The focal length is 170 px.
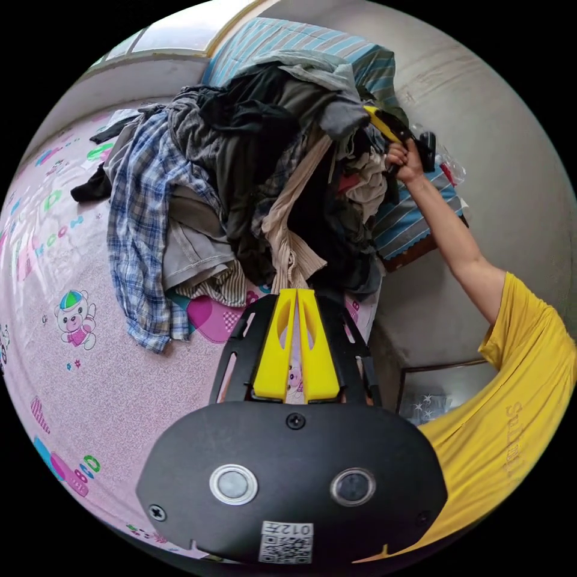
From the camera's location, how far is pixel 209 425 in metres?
0.043

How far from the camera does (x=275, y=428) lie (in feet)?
0.145

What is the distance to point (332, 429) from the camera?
4.3 centimetres
